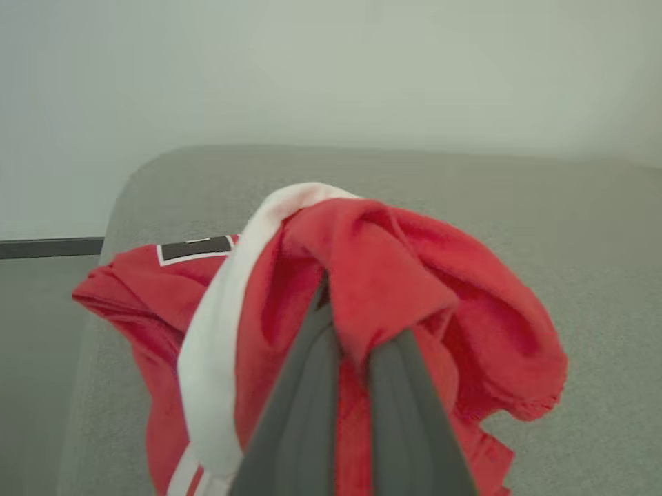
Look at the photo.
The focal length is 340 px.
- What distance separates the spot at pixel x=5, y=167 from the camera?
- 0.475 metres
- Can you measure the spot at pixel x=152, y=21 to the spot at pixel x=14, y=354?
- 0.493 metres
- Would the spot at pixel x=410, y=125 be more than 0.39 metres from the camera in this shot?
- yep
- what is distance of the spot at pixel x=589, y=129 to the camera
- 0.560 metres
- Please tell me the depth of the spot at pixel x=550, y=256 as seen from the camera.
- 0.306 metres
